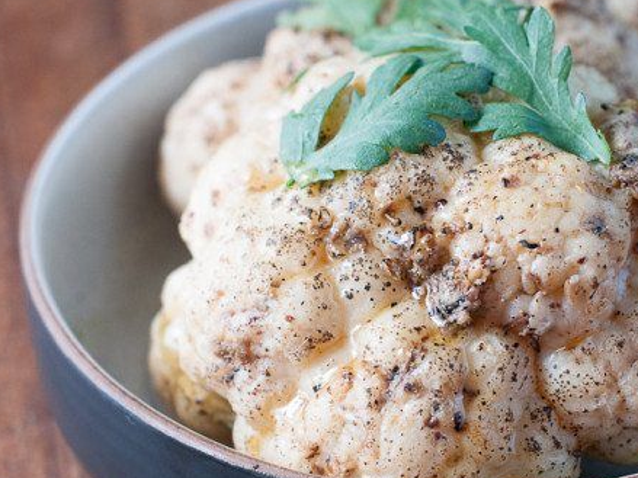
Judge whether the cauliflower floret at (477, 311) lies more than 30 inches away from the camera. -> No
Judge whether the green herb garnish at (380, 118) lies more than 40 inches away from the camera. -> No
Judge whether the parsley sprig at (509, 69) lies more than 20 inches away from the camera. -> No
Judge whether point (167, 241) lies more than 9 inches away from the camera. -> Yes
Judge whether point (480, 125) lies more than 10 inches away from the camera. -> Yes
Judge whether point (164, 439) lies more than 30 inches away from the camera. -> No
